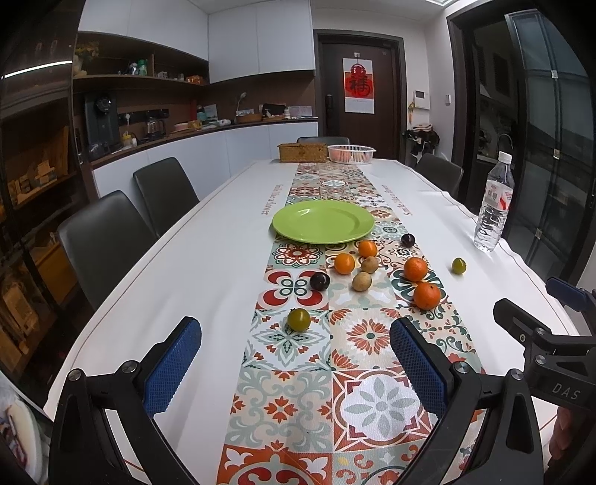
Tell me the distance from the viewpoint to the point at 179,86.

About 144.8 cm

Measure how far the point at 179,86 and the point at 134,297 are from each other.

About 207.8 cm

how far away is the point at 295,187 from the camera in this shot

About 76.6 cm

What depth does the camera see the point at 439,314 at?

About 26.6 cm

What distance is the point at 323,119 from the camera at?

About 215.5 cm

